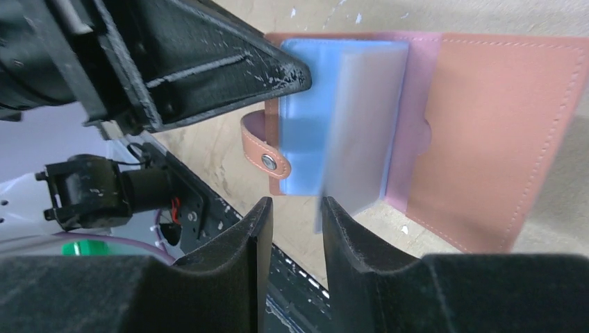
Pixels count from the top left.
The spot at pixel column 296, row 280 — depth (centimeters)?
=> Approximately 30.8 cm.
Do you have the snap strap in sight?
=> Yes.
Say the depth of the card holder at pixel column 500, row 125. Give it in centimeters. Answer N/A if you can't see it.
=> Approximately 12.9 cm.
